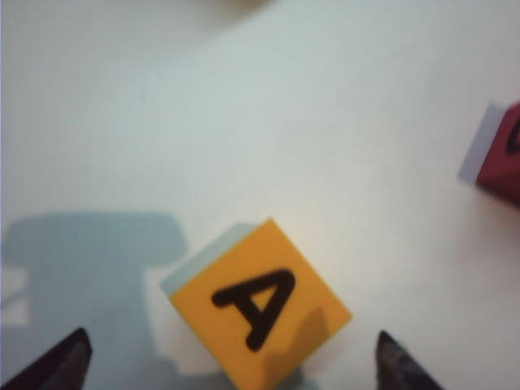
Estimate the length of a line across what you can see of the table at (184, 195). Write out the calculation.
Physical size: about 25.2 cm
Edges: (6, 195), (485, 195)
Size in the image = 485 - 6 = 479 px
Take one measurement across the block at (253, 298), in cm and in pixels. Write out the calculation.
Physical size: about 4.9 cm
Edges: (220, 255), (301, 360)
Size in the image = sqrt((301 - 220)^2 + (360 - 255)^2) = 133 px
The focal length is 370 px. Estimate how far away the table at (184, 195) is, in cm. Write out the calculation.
Depth = focal length * physical size / size in the image = 370 * 25.2 / 479 = 19.5 cm
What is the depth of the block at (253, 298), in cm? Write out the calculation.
Depth = focal length * physical size / size in the image = 370 * 4.9 / 133 = 13.6 cm
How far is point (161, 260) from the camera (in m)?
0.187
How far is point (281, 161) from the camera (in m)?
0.199
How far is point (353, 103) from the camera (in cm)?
20.7
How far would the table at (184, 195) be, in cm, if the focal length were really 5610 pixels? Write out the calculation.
Depth = focal length * physical size / size in the image = 5610 * 25.2 / 479 = 295.1 cm
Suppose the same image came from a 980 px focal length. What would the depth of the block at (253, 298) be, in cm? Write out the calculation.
Depth = focal length * physical size / size in the image = 980 * 4.9 / 133 = 36.1 cm
